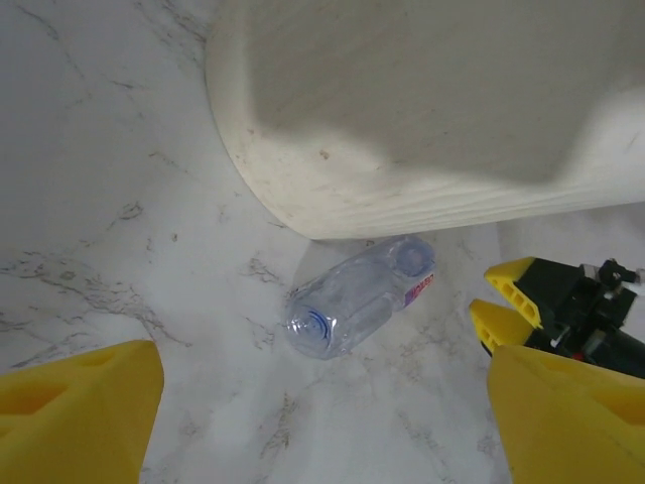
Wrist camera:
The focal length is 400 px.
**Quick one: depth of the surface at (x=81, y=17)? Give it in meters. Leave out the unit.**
0.202

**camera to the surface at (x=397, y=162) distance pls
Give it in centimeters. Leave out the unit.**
20.2

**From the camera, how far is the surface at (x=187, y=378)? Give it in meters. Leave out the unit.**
0.213

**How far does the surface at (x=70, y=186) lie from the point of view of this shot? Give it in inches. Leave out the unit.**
7.3

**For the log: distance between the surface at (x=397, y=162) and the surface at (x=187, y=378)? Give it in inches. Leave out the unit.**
6.3

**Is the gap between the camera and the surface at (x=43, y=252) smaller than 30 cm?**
yep

